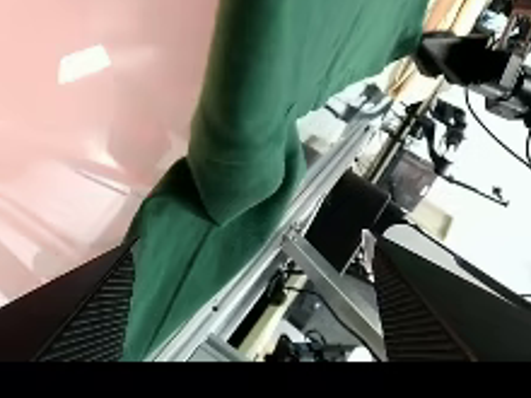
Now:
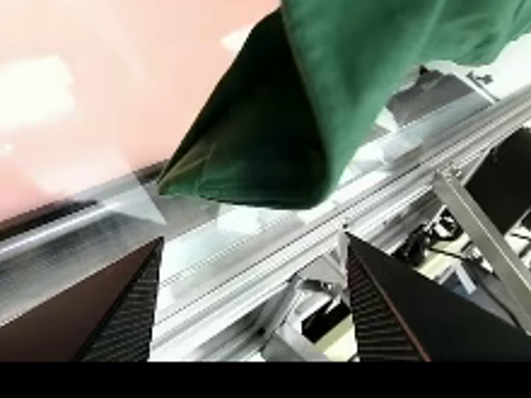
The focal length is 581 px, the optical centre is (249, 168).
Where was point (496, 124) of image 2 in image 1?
[325, 173]
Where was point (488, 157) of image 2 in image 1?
[323, 205]
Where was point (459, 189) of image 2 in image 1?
[305, 246]
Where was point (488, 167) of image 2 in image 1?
[325, 210]
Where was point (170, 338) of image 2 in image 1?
out of view
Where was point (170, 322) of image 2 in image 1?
out of view
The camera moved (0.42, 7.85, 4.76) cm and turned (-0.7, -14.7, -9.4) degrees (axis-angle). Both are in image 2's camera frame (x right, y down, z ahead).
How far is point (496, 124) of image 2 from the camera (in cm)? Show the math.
Same point in image 1: (325, 173)
Lens distortion: small
Corrected for the turn = (325, 173) rotated by (0.7, 14.7, 9.4) degrees = (483, 192)
Disparity in y = 192 − 124 = 68 px
Pixels from centre = 192 − 168 = 24 px
Depth = (focal length × move down − pixels from centre × move ahead) / disparity = (581 × 7.85 − 24 × 4.76) / 68 = (4560.85 − 114.24) / 68 = 4446.61 / 68 = 65.4 cm
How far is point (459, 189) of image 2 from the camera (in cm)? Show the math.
Same point in image 1: (305, 246)
Lens distortion: small
Corrected for the turn = (305, 246) rotated by (0.7, 14.7, 9.4) degrees = (448, 264)
Disparity in y = 264 − 189 = 75 px
Pixels from centre = 264 − 168 = 96 px
Depth = (focal length × move down − pixels from centre × move ahead) / disparity = (581 × 7.85 − 96 × 4.76) / 75 = (4560.85 − 456.96) / 75 = 4103.89 / 75 = 54.7 cm
